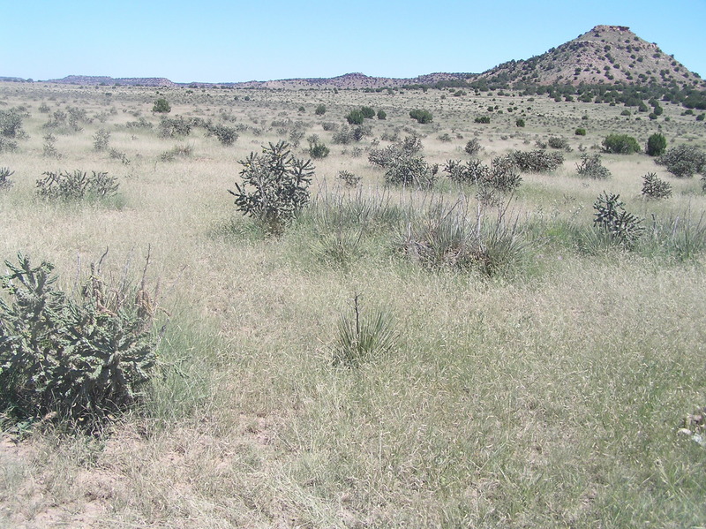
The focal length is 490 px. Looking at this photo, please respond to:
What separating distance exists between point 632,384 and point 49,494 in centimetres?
373

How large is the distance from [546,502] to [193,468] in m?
1.94

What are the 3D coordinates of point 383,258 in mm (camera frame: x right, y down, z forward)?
(398, -81, 6445)

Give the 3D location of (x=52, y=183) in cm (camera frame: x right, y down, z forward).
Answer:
(-620, -168, 1019)

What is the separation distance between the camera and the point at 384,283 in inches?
217

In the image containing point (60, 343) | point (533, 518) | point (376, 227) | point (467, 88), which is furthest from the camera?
point (467, 88)

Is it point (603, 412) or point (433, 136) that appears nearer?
point (603, 412)

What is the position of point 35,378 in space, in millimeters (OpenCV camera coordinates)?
(-1902, 683, 2959)

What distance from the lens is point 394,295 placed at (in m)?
5.15

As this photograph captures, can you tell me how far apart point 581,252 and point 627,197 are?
7453mm

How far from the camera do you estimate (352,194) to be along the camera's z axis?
10.6 metres

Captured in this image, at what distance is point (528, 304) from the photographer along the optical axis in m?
5.03

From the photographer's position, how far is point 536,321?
4.59 m

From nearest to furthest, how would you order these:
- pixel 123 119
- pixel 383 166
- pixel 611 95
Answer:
pixel 383 166
pixel 123 119
pixel 611 95

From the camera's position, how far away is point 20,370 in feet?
10.7

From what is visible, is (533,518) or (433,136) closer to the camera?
(533,518)

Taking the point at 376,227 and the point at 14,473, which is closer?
the point at 14,473

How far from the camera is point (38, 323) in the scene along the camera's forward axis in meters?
3.06

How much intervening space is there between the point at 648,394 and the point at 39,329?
13.1 ft

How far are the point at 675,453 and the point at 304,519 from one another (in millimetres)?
2154

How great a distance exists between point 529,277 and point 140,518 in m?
4.88

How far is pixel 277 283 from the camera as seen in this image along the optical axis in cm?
567

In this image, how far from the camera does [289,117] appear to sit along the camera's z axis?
37.1 metres
